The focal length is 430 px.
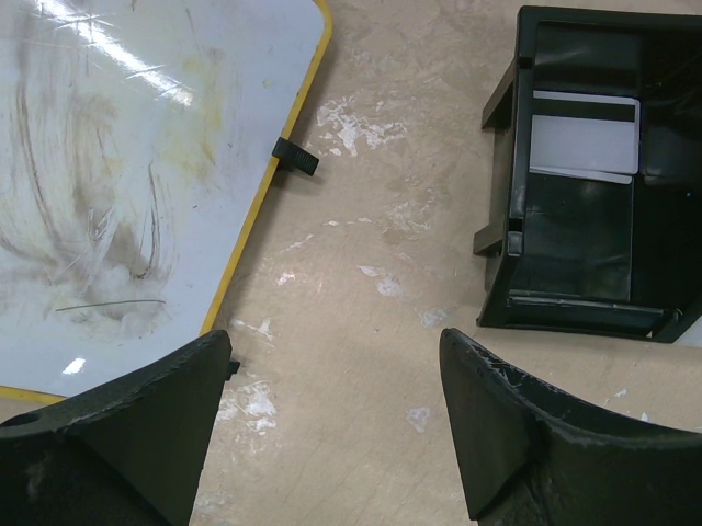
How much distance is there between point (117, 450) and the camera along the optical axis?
0.248 feet

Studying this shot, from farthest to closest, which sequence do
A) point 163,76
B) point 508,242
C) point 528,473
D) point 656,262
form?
point 656,262
point 163,76
point 508,242
point 528,473

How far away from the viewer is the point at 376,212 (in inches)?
12.05

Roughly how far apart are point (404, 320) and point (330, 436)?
0.311 feet

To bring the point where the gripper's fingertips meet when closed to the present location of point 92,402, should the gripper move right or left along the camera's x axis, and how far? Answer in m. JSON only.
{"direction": "left", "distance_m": 0.043}

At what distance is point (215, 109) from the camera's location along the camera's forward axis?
263mm

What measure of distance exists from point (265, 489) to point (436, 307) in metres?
0.172

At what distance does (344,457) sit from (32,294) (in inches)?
8.41

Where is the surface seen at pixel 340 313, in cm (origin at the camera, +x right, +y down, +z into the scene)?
(-1.1, 3.3, 30.1)

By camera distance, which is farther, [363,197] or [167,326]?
[363,197]

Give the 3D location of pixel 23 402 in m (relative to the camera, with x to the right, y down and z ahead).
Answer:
(-0.240, 0.098, 0.304)

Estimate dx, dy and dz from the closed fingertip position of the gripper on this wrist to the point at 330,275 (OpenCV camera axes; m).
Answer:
(-0.010, -0.019, 0.155)

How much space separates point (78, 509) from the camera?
65 mm

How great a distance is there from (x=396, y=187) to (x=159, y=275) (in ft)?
0.552

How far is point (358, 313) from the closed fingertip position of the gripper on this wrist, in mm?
152

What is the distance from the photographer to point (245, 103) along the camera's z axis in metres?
0.272

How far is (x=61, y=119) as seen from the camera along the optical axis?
225mm

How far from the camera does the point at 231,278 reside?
0.306 metres

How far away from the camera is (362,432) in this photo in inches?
11.53

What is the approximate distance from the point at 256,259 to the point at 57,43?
0.538 ft

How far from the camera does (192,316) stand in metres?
0.271

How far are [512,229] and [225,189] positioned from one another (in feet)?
0.575

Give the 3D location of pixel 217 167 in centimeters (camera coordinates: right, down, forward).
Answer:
(-8.7, -6.3, 26.8)

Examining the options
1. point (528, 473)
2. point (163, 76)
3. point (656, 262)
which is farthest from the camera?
point (656, 262)

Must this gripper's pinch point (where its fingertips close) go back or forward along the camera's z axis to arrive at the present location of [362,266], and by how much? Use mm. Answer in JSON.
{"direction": "forward", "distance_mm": 155}

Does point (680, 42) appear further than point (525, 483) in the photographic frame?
Yes
